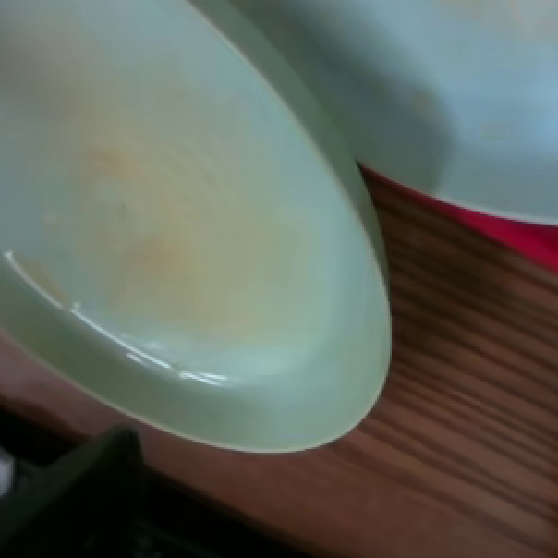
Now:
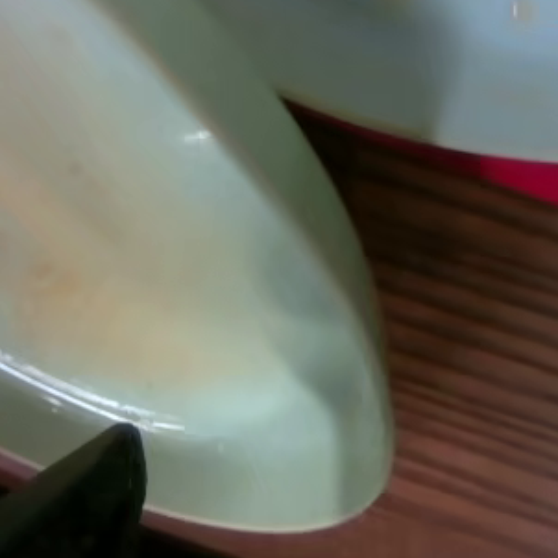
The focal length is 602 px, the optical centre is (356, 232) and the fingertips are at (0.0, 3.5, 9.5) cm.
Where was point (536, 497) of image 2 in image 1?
[471, 461]
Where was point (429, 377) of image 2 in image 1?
[405, 356]
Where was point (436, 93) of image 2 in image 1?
[439, 168]
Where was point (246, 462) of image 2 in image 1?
[263, 402]
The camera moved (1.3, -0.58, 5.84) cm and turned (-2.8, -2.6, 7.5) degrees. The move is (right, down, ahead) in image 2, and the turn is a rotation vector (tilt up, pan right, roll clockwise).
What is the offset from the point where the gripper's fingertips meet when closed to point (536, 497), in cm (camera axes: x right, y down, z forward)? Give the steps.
Match in image 1: (471, 461)
Lens distortion: small
Corrected for the turn = (471, 461) rotated by (2.8, 2.6, -7.5) degrees = (524, 412)
Disparity in y = 412 − 497 = -85 px
Pixels from centre = 412 − 232 = 180 px
Depth = (focal length × move down − pixels from centre × move ahead) / disparity = (602 × (-0.58) − 180 × 5.84) / (-85) = (-349.16 − 1051.2) / (-85) = -1400.36 / (-85) = 16.5 cm
Right of the camera = (x − centre x) × depth / focal length = (536 − 356) × 16.5 / 602 = 4.9 cm
Down from the camera = (y − centre y) × depth / focal length = (497 − 232) × 16.5 / 602 = 7.3 cm
Offset = (right, down, depth) − fingertips = (4.9, 7.3, 16.5) − (0.0, 3.5, 9.5) = (4.9, 3.8, 7.0) cm
Between the fingers? no
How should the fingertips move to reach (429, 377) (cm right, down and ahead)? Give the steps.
Match in image 1: (405, 356)
Lens distortion: small
Corrected for the turn = (405, 356) rotated by (2.8, 2.6, -7.5) degrees = (446, 317)
Disparity in y = 317 − 377 = -60 px
Pixels from centre = 317 − 232 = 85 px
Depth = (focal length × move down − pixels from centre × move ahead) / disparity = (602 × (-0.58) − 85 × 5.84) / (-60) = (-349.16 − 496.4) / (-60) = -845.56 / (-60) = 14.1 cm
Right of the camera = (x − centre x) × depth / focal length = (429 − 356) × 14.1 / 602 = 1.7 cm
Down from the camera = (y − centre y) × depth / focal length = (377 − 232) × 14.1 / 602 = 3.4 cm
Offset = (right, down, depth) − fingertips = (1.7, 3.4, 14.1) − (0.0, 3.5, 9.5) = (1.7, -0.1, 4.6) cm
Between the fingers? no
